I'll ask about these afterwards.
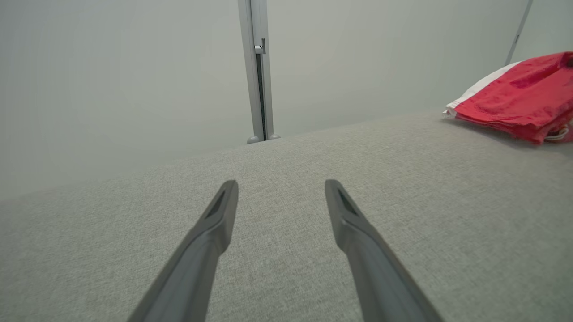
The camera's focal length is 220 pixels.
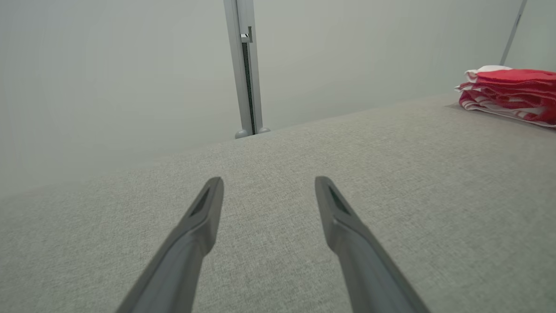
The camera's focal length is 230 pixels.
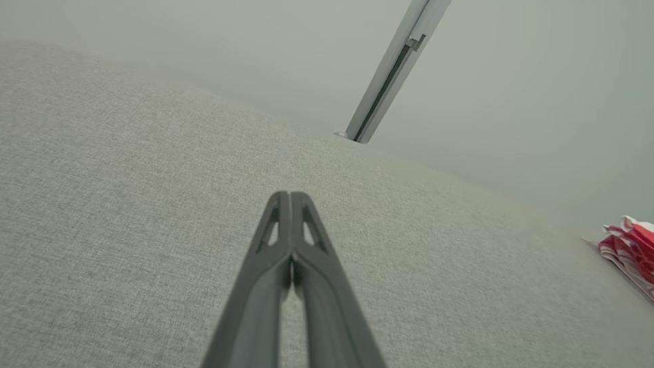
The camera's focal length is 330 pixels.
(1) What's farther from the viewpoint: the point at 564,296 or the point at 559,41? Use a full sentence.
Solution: Seen from the camera, of the point at 564,296 and the point at 559,41 the further one is the point at 559,41.
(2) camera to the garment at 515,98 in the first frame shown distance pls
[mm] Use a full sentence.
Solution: The garment at 515,98 in the first frame shown appears at a camera distance of 323 mm.
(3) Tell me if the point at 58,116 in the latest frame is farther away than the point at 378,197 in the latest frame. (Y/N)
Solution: N
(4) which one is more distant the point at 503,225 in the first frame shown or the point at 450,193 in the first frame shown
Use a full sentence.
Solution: Between the point at 503,225 in the first frame shown and the point at 450,193 in the first frame shown, the object deeper in the scene is the point at 450,193 in the first frame shown.
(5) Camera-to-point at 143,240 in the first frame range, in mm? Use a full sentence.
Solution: The point at 143,240 in the first frame sits 189 mm from the camera.
